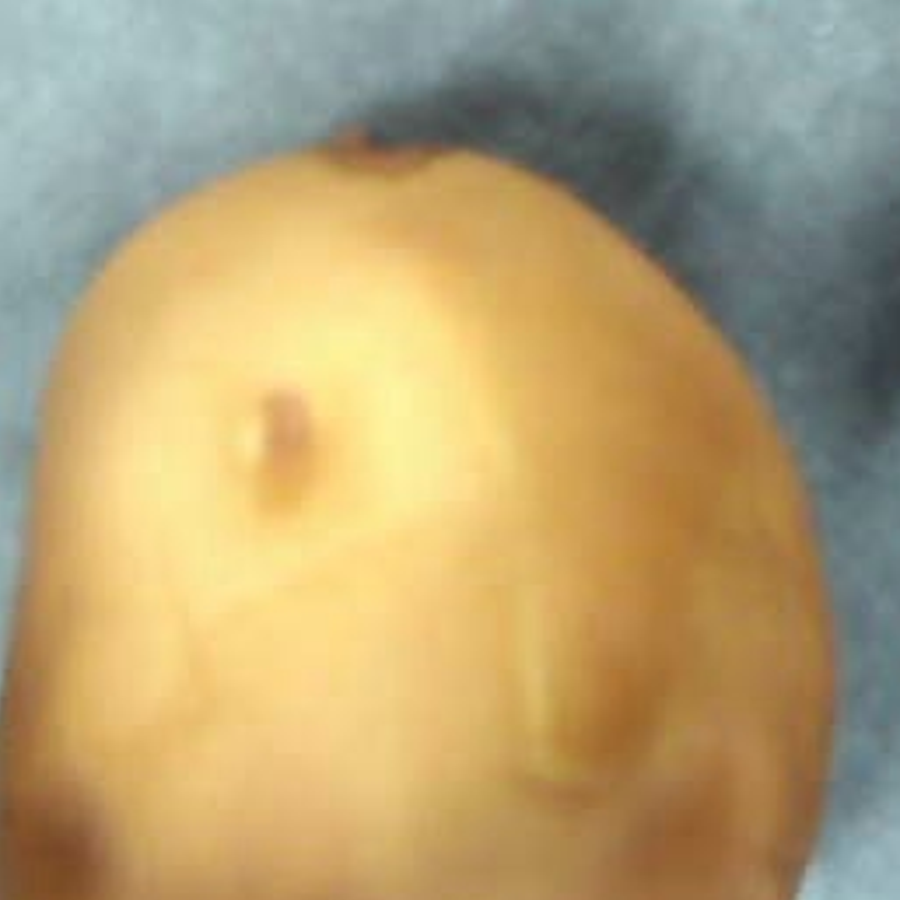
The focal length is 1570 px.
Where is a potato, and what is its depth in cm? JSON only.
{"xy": [421, 674], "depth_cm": 10.1}
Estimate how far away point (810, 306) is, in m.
0.148
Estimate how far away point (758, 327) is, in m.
0.149
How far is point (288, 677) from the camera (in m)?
0.103
